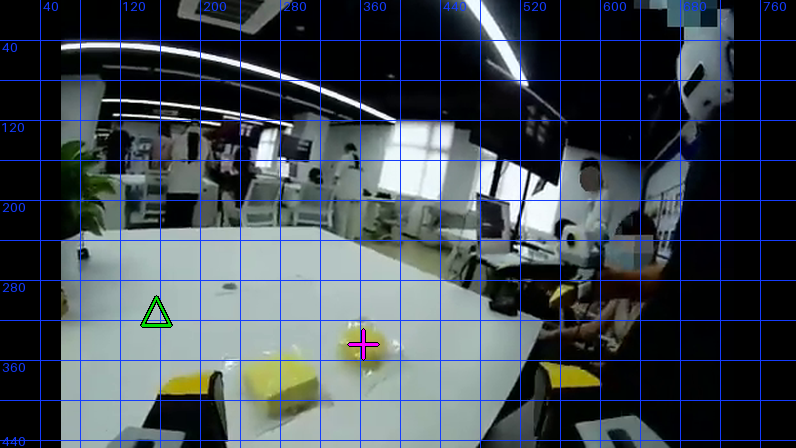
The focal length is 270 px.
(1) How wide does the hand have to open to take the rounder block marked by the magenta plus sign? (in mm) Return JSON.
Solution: {"estimate_mm": 78}
